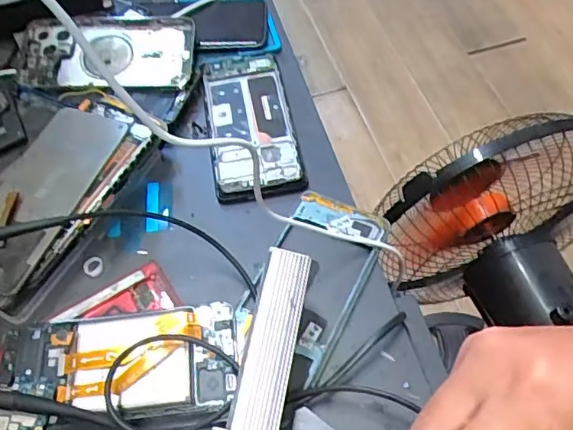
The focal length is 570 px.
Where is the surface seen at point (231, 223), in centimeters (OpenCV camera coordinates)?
(-4.2, 0.6, 43.9)

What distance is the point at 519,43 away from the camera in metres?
1.604

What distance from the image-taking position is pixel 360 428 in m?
0.350

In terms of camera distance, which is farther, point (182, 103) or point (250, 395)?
point (182, 103)

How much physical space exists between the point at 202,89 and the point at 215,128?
51 mm

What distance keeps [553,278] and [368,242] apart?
31.9 cm

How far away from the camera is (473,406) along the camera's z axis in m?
0.235

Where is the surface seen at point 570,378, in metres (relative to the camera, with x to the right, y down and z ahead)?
(0.107, 0.062, 0.214)

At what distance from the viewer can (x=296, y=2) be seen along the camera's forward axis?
1.835 meters

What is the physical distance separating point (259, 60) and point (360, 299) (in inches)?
10.02

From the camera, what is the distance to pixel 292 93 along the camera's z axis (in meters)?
0.514

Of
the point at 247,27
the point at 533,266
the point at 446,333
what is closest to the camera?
the point at 247,27

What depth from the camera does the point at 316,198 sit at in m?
0.441

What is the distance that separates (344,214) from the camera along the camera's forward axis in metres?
0.430

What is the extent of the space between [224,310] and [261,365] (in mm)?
67

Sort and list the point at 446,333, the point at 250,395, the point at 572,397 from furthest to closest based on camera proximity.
the point at 446,333 > the point at 250,395 > the point at 572,397

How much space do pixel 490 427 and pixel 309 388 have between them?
0.501 feet

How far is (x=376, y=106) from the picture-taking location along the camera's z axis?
4.969 ft

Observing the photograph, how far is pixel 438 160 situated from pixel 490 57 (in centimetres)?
106.2

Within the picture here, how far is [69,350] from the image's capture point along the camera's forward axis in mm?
370

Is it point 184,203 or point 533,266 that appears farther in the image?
point 533,266

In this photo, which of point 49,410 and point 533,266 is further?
point 533,266

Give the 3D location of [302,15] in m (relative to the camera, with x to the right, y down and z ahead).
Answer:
(0.049, -0.626, 1.782)
